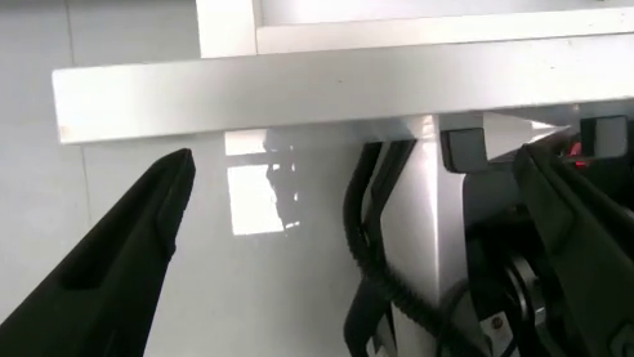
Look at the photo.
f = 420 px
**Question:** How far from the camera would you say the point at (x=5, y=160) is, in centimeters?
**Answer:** 57

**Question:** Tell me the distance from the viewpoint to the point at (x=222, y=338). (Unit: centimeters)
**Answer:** 63

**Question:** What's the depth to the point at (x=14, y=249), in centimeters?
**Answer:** 59

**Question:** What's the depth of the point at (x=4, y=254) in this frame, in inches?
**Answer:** 23

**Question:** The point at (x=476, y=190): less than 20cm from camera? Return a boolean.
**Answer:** false

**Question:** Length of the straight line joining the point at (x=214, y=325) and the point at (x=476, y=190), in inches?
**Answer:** 17

